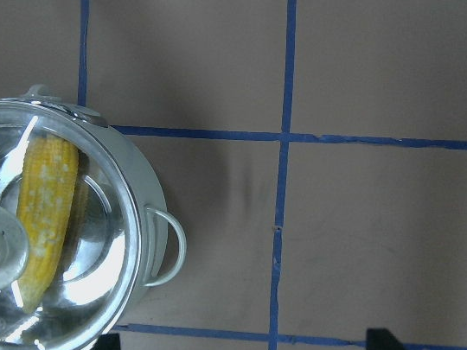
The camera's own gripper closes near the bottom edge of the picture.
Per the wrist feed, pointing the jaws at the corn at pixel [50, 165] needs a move up.
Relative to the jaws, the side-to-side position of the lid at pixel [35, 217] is 182 millimetres left.
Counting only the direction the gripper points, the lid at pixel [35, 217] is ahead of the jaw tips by 228 millimetres.
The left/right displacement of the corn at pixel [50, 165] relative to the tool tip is 167 millimetres left.
